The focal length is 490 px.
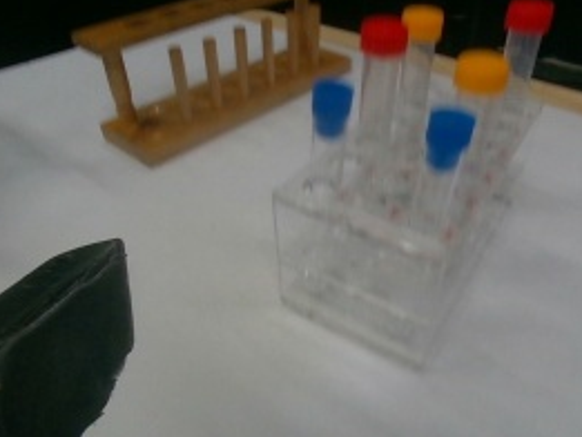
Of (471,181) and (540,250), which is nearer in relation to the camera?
(471,181)

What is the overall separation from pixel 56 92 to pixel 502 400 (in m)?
0.47

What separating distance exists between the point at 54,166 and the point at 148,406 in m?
0.23

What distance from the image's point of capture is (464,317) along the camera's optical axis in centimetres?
24.3

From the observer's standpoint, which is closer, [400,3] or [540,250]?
[540,250]

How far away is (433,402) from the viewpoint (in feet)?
0.68

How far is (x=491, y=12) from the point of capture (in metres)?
1.69

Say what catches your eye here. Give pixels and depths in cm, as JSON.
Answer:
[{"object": "wooden rack", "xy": [212, 65], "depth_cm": 37.6}]

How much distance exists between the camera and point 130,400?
0.22 metres

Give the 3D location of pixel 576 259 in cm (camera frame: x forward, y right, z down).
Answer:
(27.3, 16.7, 2.4)

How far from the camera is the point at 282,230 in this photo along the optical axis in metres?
0.22

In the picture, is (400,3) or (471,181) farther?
(400,3)

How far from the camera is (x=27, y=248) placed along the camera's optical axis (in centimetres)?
30.0

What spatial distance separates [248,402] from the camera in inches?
8.35

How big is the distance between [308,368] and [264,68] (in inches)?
11.25

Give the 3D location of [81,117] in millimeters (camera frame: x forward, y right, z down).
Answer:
(437, -183, -89)

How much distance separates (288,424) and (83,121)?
0.34m

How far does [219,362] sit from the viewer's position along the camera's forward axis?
230 mm
